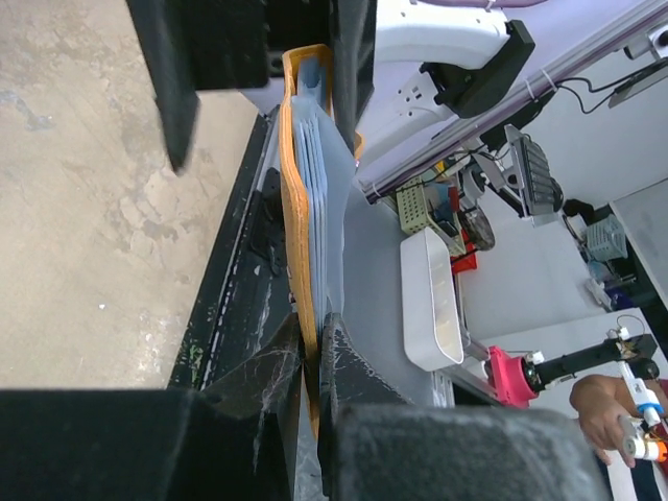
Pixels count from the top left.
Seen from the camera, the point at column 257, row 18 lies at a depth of 19.4 centimetres.
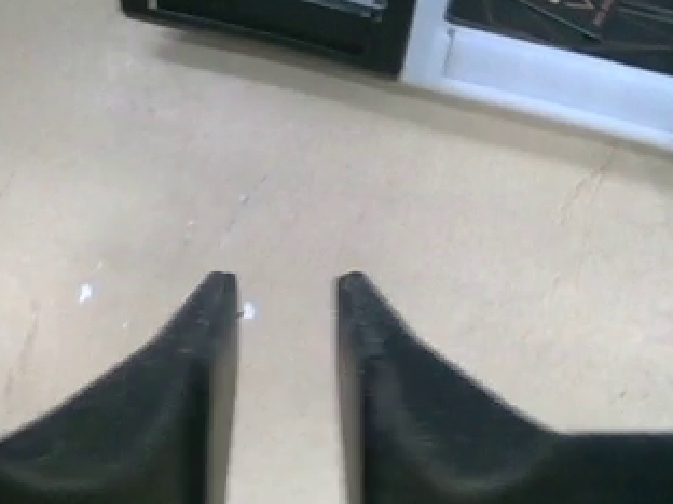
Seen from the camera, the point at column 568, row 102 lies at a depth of 32.2 centimetres.
